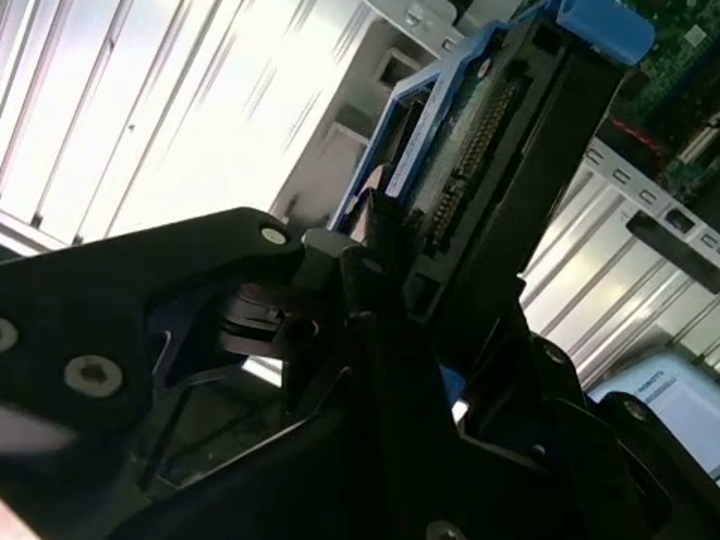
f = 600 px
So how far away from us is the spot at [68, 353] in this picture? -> 2.8 inches, roughly.
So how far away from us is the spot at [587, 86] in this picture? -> 4.6 inches, roughly.
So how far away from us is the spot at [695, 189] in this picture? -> 19.8 inches, roughly.
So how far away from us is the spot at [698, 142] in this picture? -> 18.6 inches, roughly.
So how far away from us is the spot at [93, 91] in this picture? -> 20.5 inches, roughly.
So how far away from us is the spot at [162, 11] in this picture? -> 19.2 inches, roughly.
